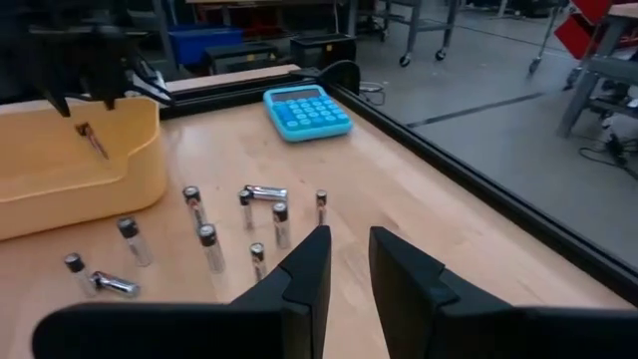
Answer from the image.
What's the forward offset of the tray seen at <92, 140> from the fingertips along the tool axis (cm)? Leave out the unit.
29.2
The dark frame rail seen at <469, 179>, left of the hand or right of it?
right
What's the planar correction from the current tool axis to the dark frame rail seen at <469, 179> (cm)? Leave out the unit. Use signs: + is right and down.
[15.9, 7.4]
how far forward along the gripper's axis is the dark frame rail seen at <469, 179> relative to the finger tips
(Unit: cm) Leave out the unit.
25.2
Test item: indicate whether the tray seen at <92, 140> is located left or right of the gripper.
left
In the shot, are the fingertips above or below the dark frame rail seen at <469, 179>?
below
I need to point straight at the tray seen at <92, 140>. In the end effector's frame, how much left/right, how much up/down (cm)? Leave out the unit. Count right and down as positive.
[-29.5, 3.6]
